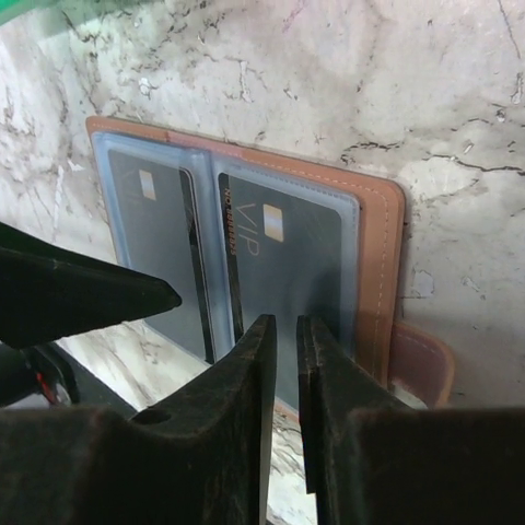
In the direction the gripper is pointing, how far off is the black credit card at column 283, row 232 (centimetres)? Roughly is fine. ~2 centimeters
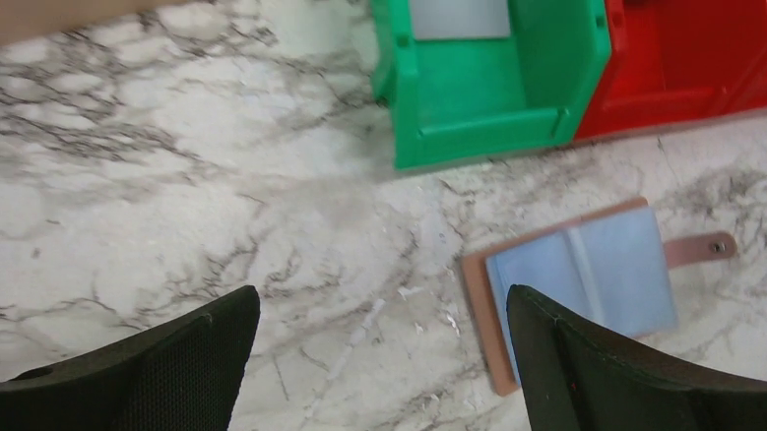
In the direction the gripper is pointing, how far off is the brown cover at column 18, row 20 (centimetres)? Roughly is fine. ~15 centimeters
